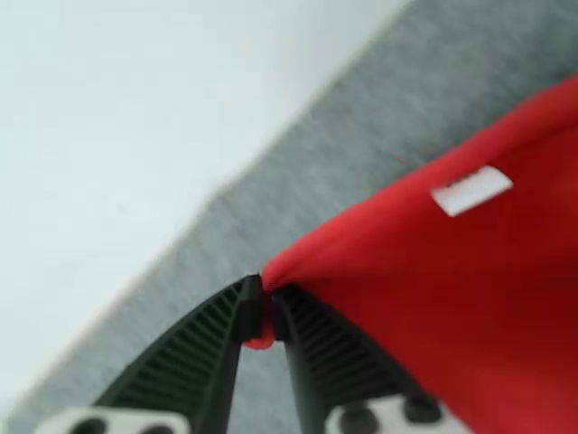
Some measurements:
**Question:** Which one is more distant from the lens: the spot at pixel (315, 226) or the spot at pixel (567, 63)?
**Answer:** the spot at pixel (315, 226)

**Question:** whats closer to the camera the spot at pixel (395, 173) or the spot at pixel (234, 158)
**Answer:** the spot at pixel (395, 173)

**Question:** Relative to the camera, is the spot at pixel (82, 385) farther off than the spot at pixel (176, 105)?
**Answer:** yes

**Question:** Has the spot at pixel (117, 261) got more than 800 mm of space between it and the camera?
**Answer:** no

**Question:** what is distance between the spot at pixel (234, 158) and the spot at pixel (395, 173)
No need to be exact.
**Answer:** around 134 mm

